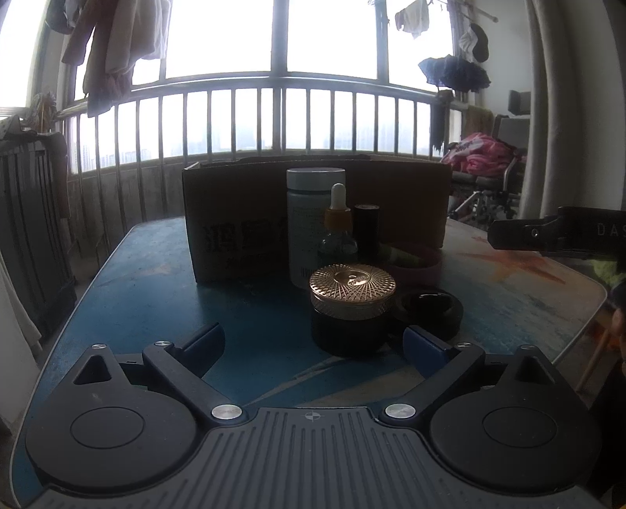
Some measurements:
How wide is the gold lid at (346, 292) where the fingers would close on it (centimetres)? 5.2
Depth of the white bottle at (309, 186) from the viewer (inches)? 9.2
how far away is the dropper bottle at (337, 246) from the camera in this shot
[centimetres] 23.0
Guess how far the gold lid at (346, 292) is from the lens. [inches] 7.0
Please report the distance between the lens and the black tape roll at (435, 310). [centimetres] 19.5
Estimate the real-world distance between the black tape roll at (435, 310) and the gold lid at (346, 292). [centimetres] 7.0
